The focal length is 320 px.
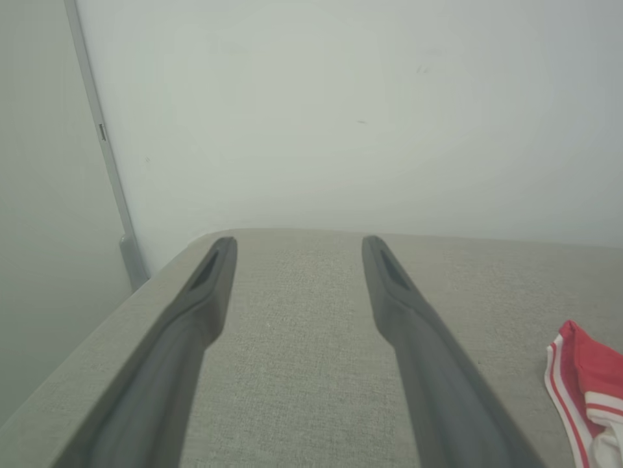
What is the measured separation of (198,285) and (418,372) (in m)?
0.06

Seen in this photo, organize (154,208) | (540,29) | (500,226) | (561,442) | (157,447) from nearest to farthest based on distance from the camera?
(157,447) < (561,442) < (540,29) < (500,226) < (154,208)

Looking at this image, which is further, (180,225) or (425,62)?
(180,225)

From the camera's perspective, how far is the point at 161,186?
0.78m

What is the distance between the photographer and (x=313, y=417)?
244 mm

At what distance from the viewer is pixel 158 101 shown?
2.230 ft

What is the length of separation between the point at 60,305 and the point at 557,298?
0.87m

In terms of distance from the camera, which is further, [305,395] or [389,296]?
[305,395]

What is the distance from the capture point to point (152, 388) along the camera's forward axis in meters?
0.06

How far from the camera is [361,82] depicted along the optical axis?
58.4 cm

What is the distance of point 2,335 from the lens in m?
0.55

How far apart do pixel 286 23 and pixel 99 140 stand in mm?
499

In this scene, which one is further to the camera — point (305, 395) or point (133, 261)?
point (133, 261)

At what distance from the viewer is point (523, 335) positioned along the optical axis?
0.30 m

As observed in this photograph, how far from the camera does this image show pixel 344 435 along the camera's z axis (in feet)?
0.76

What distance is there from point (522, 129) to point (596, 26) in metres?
0.19

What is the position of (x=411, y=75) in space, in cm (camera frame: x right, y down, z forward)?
(18.1, -28.8, 56.4)

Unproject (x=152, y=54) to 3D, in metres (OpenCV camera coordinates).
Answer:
(-0.329, -0.370, 0.637)

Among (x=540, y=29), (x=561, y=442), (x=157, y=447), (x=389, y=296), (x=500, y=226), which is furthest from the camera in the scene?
(x=500, y=226)

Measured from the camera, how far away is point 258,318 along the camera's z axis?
343mm

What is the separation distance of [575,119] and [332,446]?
2.146ft

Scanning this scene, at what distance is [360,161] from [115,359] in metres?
0.52

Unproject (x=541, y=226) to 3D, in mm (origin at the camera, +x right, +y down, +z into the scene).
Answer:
(465, -15, 633)
